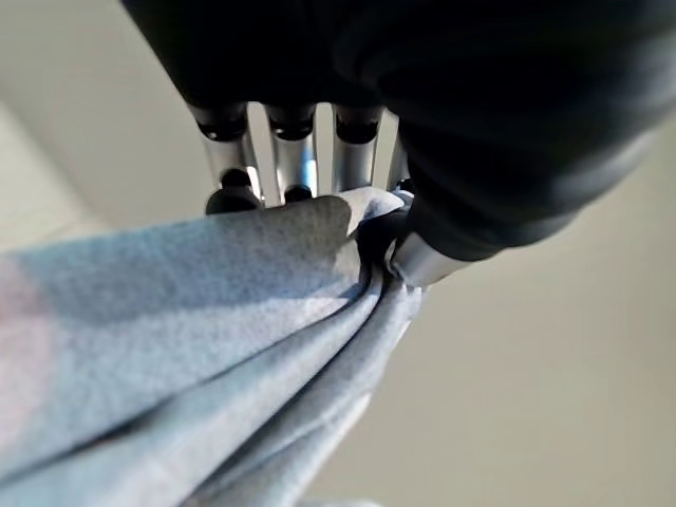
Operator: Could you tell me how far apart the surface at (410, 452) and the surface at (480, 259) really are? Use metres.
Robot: ~0.462m
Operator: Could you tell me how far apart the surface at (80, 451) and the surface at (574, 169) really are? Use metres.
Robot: ~0.103m
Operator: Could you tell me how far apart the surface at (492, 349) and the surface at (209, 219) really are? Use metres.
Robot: ~0.483m
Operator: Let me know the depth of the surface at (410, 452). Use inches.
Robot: ~18.5in
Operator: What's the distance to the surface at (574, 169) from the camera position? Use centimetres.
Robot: ~5.4cm
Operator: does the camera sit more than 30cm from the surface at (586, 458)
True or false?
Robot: true
